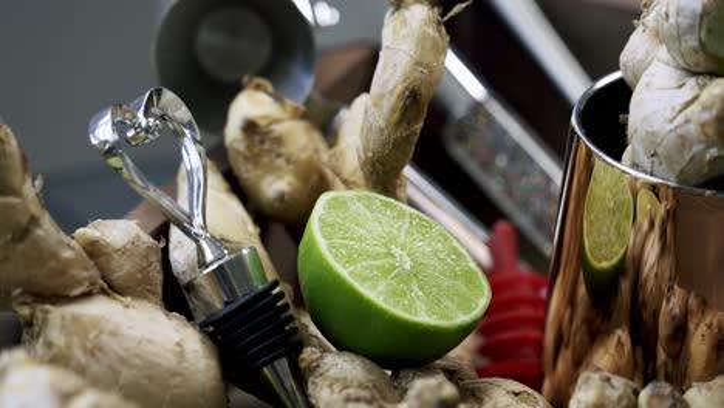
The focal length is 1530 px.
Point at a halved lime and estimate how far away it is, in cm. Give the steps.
Location: (387, 280)
Edges: (307, 224), (466, 334)
Size in the image = √((466 - 307)² + (334 - 224)²) = 193 px
Real size ≈ 4.8 cm
Depth = focal length × real size / size in the image = 1530 × 4.8 / 193 = 38.1 cm
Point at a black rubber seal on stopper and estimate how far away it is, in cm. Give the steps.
Location: (252, 336)
Edges: (231, 382), (277, 282)
Size in the image = √((277 - 231)² + (382 - 282)²) = 110 px
Real size ≈ 2.7 cm
Depth = focal length × real size / size in the image = 1530 × 2.7 / 110 = 37.6 cm
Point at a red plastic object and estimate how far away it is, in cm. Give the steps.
Location: (512, 316)
Edges: (509, 223), (517, 380)
Size in the image = √((517 - 509)² + (380 - 223)²) = 157 px
Real size ≈ 4.9 cm
Depth = focal length × real size / size in the image = 1530 × 4.9 / 157 = 47.8 cm
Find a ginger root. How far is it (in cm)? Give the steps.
Location: (276, 152)
Edges: (246, 84), (303, 218)
Size in the image = √((303 - 246)² + (218 - 84)²) = 146 px
Real size ≈ 4.3 cm
Depth = focal length × real size / size in the image = 1530 × 4.3 / 146 = 45.1 cm
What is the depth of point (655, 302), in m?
0.38
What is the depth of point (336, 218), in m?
0.39
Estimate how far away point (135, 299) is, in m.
0.37
